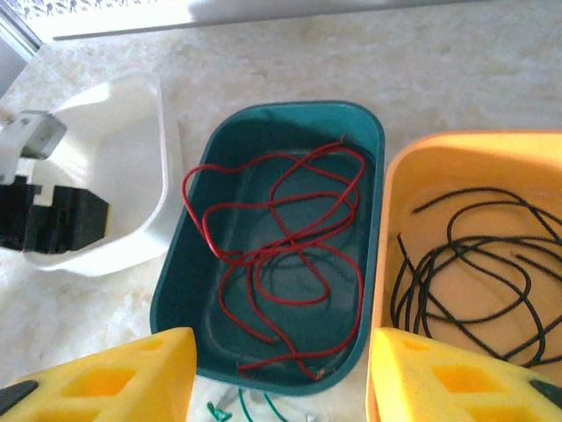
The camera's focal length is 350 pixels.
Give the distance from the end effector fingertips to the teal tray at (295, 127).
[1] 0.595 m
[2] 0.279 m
2
